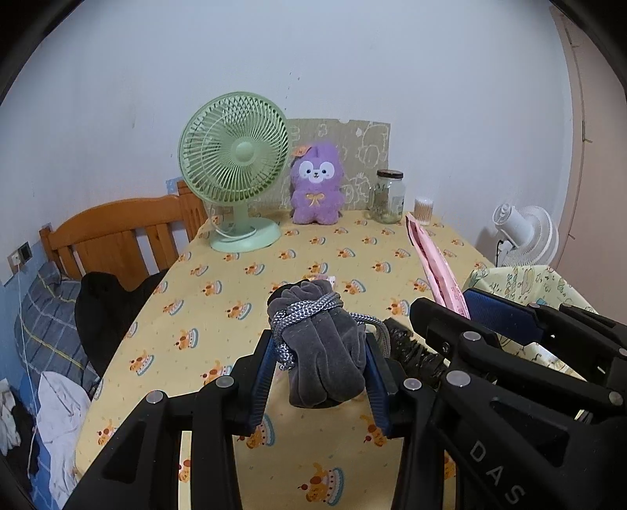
Q1. If I tell someone to run a cable straight from the camera to one object, which needs more cable, the grey velvet drawstring pouch or the purple plush toy?
A1. The purple plush toy.

Q2. If the camera moved only as far as the purple plush toy is away, would it still fall short of the grey velvet drawstring pouch?
A2. No.

Q3. In top-left-origin pixel coordinates, is the y of the grey velvet drawstring pouch minus the y of the purple plush toy negative or positive?
A3. Positive.

